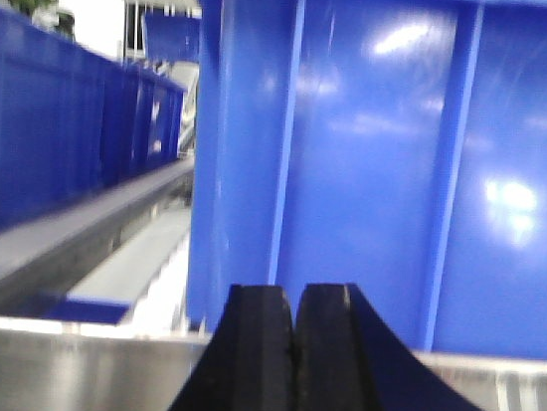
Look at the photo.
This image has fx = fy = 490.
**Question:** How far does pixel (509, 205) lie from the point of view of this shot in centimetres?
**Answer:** About 20.3 cm.

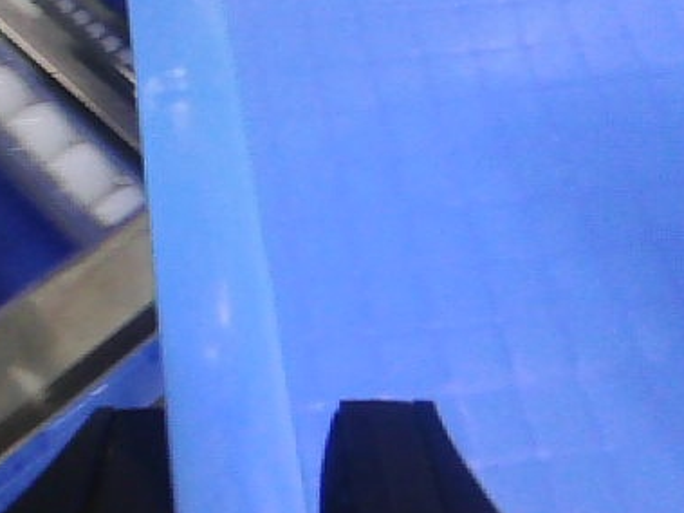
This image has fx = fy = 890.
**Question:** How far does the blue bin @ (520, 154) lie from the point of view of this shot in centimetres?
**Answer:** About 30.9 cm.

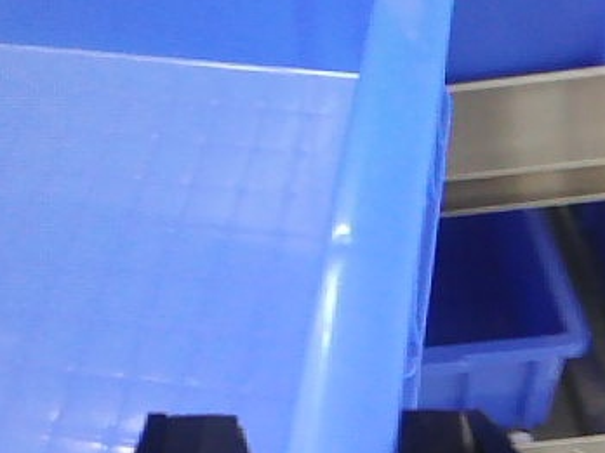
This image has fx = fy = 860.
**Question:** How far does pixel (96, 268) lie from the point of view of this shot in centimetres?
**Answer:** About 31.7 cm.

